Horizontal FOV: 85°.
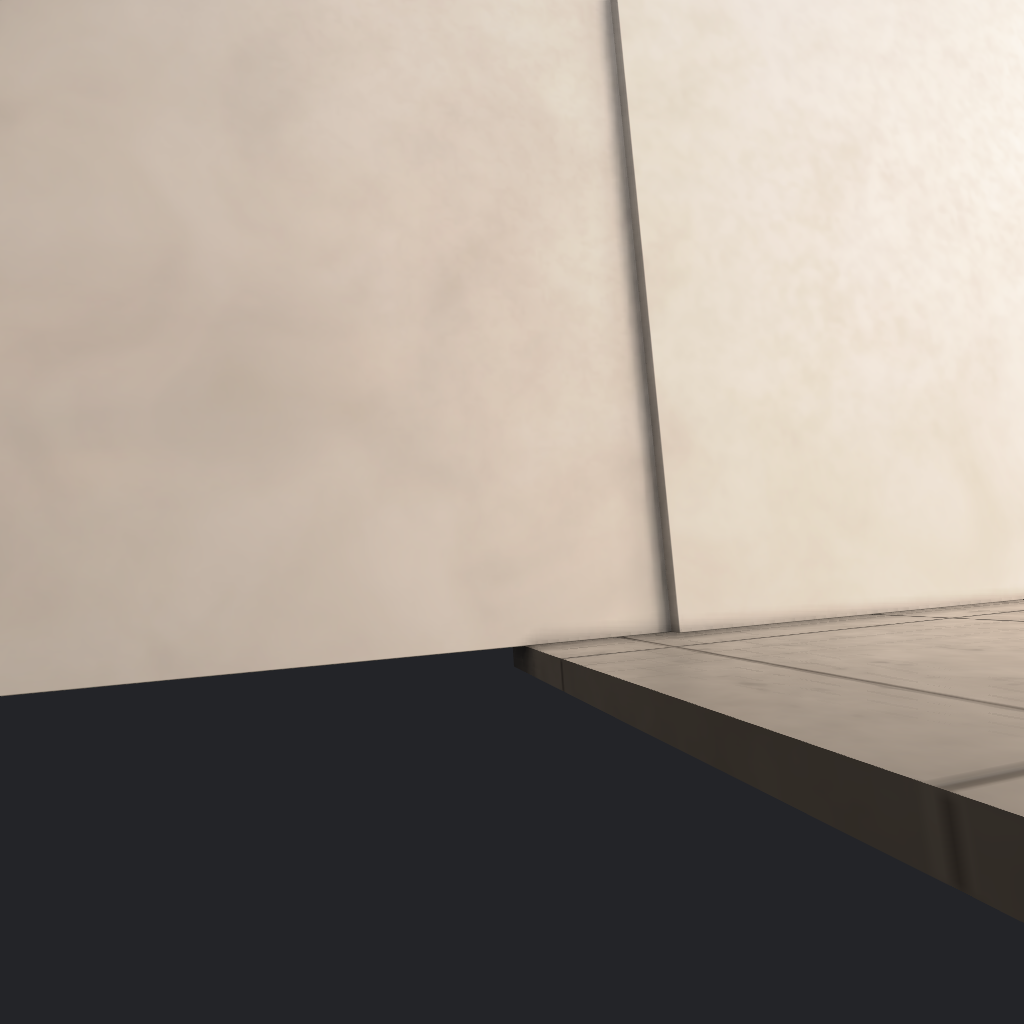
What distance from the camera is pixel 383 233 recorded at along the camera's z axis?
108.3 centimetres

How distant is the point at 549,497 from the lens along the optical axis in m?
1.097

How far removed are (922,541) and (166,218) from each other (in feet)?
5.515

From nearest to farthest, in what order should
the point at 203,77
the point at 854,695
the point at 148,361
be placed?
the point at 854,695 → the point at 148,361 → the point at 203,77

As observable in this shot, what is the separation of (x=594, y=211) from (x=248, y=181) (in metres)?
0.689

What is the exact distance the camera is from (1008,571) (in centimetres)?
133.7

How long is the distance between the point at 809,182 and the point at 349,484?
1.294 metres

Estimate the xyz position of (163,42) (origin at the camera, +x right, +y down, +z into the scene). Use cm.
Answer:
(-63.8, -85.9, 102.5)

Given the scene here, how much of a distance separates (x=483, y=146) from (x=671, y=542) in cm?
90.5

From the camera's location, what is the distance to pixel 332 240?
1.055 metres

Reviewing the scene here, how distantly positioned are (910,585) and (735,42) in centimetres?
134.3

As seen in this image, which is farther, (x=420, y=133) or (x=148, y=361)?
(x=420, y=133)

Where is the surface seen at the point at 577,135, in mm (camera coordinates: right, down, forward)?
(144, -826, 1228)

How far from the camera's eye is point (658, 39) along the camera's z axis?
128.4cm

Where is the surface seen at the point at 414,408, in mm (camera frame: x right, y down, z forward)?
(-183, -195, 1052)

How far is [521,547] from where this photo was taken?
42.07 inches

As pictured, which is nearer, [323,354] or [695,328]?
[323,354]

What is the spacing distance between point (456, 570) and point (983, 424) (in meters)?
1.353

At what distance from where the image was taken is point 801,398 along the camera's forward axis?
1249mm

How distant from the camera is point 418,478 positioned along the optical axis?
3.399ft

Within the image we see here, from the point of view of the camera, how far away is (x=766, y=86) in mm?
1349

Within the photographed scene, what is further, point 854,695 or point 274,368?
point 274,368

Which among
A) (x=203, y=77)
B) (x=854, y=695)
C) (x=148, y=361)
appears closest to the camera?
(x=854, y=695)
